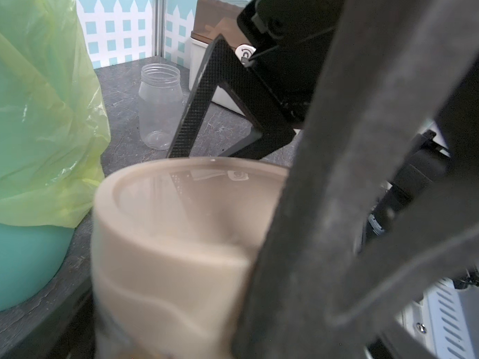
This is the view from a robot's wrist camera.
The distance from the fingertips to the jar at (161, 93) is 30.8 cm.
